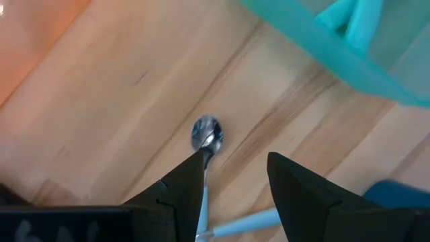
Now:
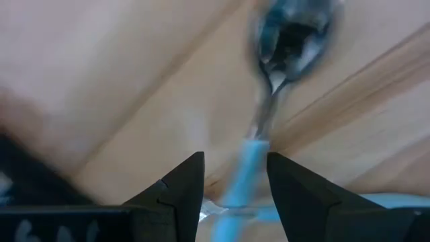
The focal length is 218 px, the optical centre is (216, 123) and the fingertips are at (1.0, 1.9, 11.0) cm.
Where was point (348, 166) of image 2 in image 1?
[246, 197]
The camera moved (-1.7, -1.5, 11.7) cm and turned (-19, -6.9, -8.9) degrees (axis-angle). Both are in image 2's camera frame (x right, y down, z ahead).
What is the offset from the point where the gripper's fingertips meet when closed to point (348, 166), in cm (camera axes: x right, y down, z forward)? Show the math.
Same point in image 1: (246, 197)
Lens distortion: small
Without the rotation = (246, 197) rotated by (19, 6.9, 8.9) degrees = (265, 129)
Shift in x = 265 - 348 = -83 px
Pixels from centre = 265 - 216 = 49 px
Depth = (focal length * move right - pixels from centre * move ahead) / shift = (218 * (-1.7) - 49 * 11.7) / (-83) = (-370.6 - 573.3) / (-83) = -943.9 / (-83) = 11.4 cm
Right of the camera = (x - centre x) * depth / focal length = (348 - 216) * 11.4 / 218 = 6.9 cm
Down from the camera = (y - centre y) * depth / focal length = (166 - 123) * 11.4 / 218 = 2.2 cm
Offset = (right, down, depth) - fingertips = (6.9, 2.2, 11.4) - (1.0, 1.9, 11.0) = (5.9, 0.3, 0.4) cm
Between the fingers? no
